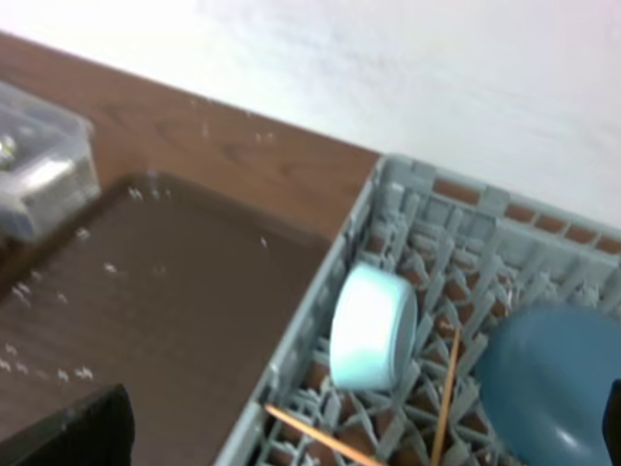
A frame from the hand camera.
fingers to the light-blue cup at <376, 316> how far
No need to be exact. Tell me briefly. I'd put it at 28 centimeters.
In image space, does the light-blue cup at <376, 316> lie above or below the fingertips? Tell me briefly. In the frame, the light-blue cup at <376, 316> is above the fingertips.
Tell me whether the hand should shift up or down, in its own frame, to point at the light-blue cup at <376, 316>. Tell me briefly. It's down.
